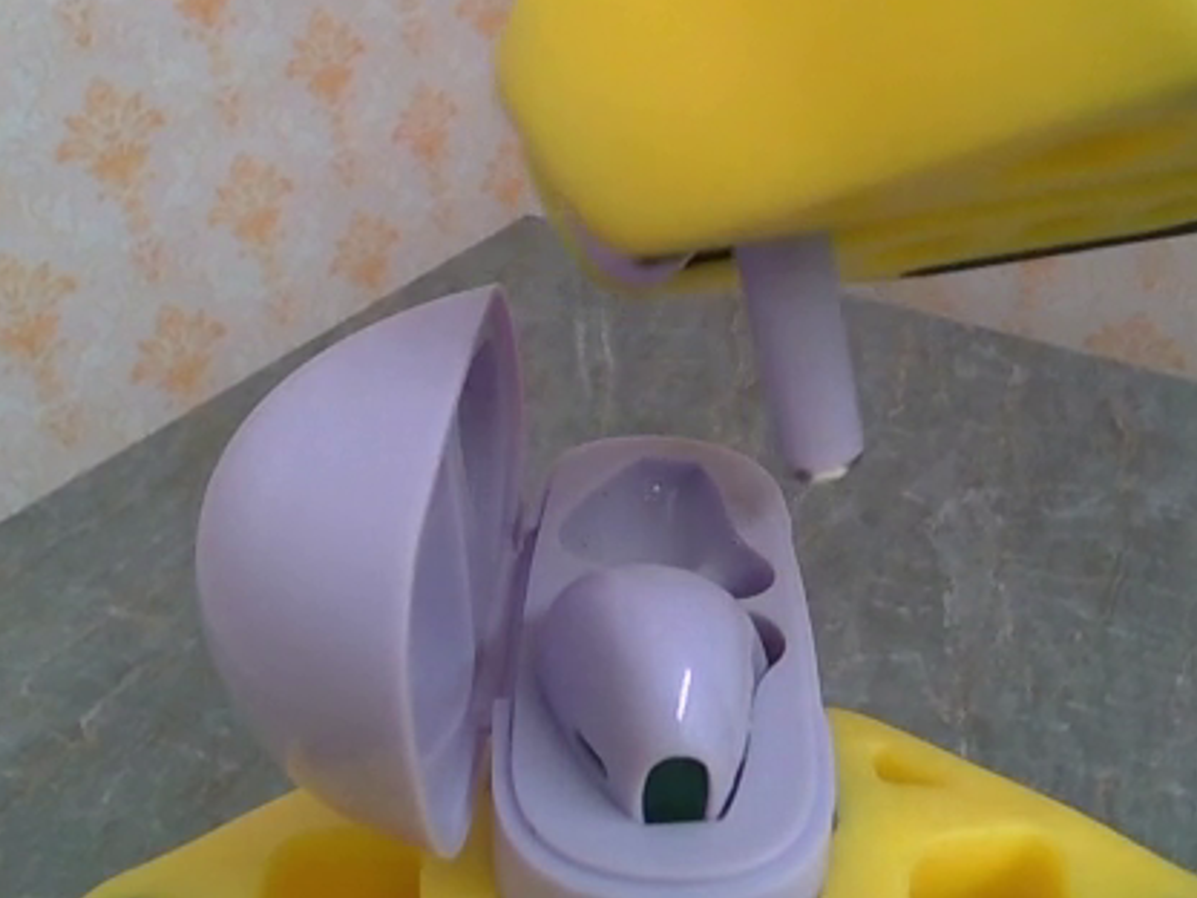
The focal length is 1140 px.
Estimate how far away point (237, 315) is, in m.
0.650
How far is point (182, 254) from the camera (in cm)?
61.0
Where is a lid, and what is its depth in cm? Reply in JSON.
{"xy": [358, 528], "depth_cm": 5.9}
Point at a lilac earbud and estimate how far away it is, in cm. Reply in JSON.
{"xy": [645, 649], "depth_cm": 6.3}
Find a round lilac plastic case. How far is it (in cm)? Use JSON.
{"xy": [562, 623], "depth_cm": 6.8}
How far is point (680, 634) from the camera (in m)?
0.064
